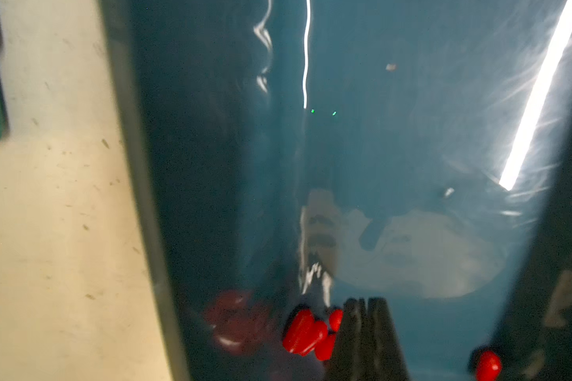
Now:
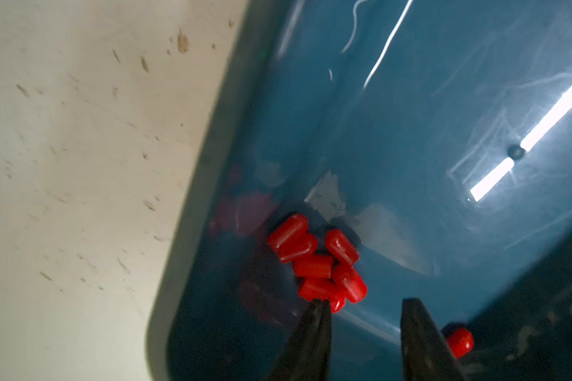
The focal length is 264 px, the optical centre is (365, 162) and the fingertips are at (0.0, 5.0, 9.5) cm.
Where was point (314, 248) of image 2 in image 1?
[326, 332]
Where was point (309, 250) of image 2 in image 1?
[322, 335]
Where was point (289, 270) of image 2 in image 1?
[315, 355]
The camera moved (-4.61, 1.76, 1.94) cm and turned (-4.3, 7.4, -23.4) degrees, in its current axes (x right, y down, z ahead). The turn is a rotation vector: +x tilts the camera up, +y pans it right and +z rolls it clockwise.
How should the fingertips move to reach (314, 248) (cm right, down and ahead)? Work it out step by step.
In image 1: (326, 332)
Lens distortion: small
Corrected for the turn = (326, 332) rotated by (4.3, -7.4, 23.4) degrees = (232, 276)
Parallax in x = 232 − 314 = -82 px
Pixels from centre = 232 − 365 = -133 px
Depth = (focal length × move right − pixels from centre × move ahead) ÷ parallax = (264 × (-4.61) − (-133) × 1.94) ÷ (-82) = (-1217.04 − (-258.02)) ÷ (-82) = -959.02 ÷ (-82) = 11.7 cm
Right of the camera ≈ -2.3 cm
Down from the camera ≈ 3.6 cm
Offset = (right, down, depth) − fingertips = (-2.3, 3.6, 11.7) − (0.0, 5.0, 9.5) = (-2.3, -1.4, 2.2) cm
If I closed now, would that point be between the fingertips? no
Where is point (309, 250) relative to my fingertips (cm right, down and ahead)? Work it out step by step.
In image 1: (322, 335)
Lens distortion: small
Corrected for the turn = (322, 335) rotated by (4.3, -7.4, 23.4) degrees = (227, 278)
Parallax in x = 227 − 309 = -82 px
Pixels from centre = 227 − 365 = -138 px
Depth = (focal length × move right − pixels from centre × move ahead) ÷ parallax = (264 × (-4.61) − (-138) × 1.94) ÷ (-82) = (-1217.04 − (-267.72)) ÷ (-82) = -949.32 ÷ (-82) = 11.6 cm
Right of the camera ≈ -2.5 cm
Down from the camera ≈ 3.6 cm
Offset = (right, down, depth) − fingertips = (-2.5, 3.6, 11.6) − (0.0, 5.0, 9.5) = (-2.5, -1.4, 2.1) cm
If I closed now, would that point be between the fingertips? no
